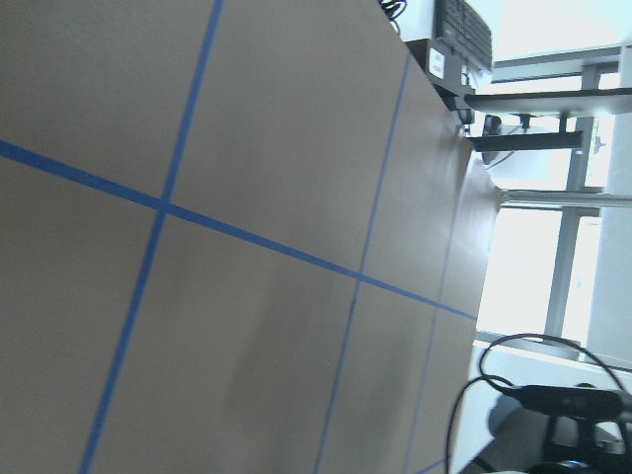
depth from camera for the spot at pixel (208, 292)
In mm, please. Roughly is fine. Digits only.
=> 454
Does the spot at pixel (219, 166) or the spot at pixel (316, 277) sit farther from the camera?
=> spot at pixel (316, 277)
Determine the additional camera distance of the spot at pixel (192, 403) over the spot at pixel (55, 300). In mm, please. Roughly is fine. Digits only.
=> 112
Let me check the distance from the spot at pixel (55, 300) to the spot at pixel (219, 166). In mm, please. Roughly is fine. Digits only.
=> 190
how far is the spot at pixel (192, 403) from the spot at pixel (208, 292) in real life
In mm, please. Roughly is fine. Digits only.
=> 109
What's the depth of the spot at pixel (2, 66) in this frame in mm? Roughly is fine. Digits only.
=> 297
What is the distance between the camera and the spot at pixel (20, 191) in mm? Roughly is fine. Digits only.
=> 312
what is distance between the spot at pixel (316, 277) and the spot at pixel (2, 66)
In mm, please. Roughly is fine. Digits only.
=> 401
